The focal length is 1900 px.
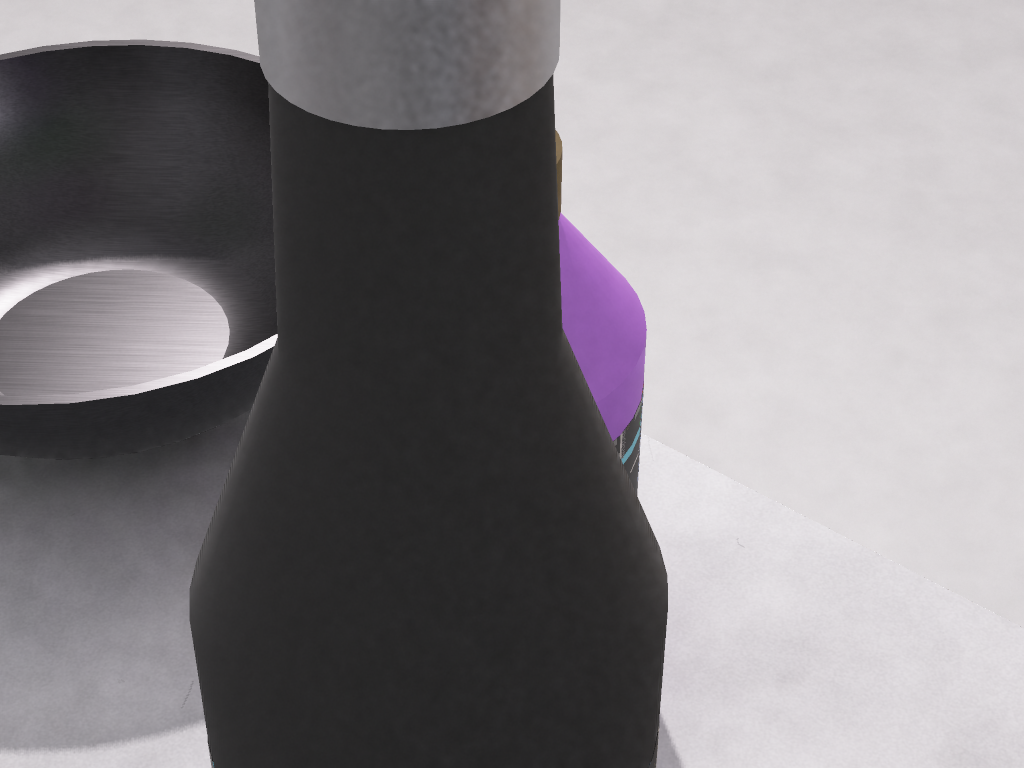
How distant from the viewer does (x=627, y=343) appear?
1.146ft

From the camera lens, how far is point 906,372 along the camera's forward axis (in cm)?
145.3

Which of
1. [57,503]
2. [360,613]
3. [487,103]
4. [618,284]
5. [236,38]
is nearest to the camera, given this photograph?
[487,103]

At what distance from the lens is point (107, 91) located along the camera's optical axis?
20.63 inches

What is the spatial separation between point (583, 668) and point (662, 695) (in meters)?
0.191

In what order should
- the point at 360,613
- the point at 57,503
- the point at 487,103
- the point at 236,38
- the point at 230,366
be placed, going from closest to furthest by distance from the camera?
the point at 487,103
the point at 360,613
the point at 230,366
the point at 57,503
the point at 236,38

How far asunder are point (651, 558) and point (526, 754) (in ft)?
0.099

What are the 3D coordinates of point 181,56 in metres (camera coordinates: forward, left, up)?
(0.520, 0.090, 0.089)

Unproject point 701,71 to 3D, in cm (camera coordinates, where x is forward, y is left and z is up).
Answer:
(179.6, -17.9, 29.5)

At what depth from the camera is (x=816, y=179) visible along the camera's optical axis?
165.6 cm

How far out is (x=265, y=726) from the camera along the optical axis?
8.69 inches

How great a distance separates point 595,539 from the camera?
0.715ft

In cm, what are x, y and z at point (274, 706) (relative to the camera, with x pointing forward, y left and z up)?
(21.9, 2.7, -3.7)

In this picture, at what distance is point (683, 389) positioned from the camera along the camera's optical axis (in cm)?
143.7

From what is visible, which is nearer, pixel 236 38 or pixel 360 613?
pixel 360 613

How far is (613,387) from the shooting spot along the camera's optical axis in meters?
0.344

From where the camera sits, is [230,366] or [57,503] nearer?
[230,366]

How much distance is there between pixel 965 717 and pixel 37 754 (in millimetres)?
194

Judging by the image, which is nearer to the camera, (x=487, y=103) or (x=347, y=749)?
(x=487, y=103)

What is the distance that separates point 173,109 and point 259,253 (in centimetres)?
5.0

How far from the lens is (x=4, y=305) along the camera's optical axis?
1.648ft

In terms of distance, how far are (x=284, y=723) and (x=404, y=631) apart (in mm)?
21

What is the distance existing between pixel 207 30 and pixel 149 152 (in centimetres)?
137.1
